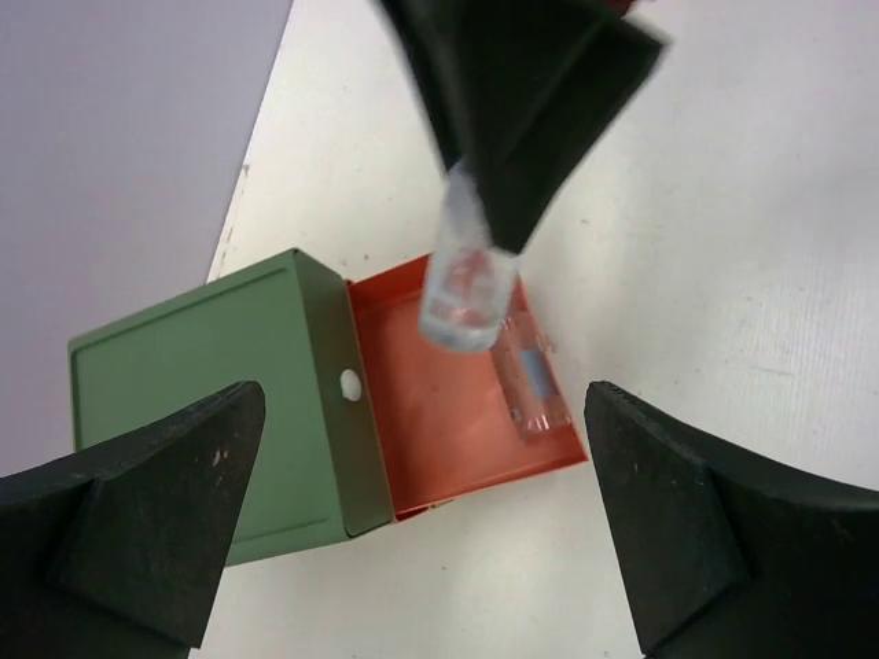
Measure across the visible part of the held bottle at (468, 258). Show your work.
Real size ≈ 3.2 cm
Opposite edges: (435, 251), (516, 269)
Size in the image = √((516 − 435)² + (269 − 251)²) = 83 px
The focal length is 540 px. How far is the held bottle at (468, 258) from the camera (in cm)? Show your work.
Depth = focal length × real size / size in the image = 540 × 3.2 / 83 = 20.8 cm
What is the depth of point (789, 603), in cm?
6.5
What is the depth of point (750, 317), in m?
0.456
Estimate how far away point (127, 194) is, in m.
0.546
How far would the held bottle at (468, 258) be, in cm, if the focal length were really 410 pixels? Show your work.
Depth = focal length × real size / size in the image = 410 × 3.2 / 83 = 15.8 cm
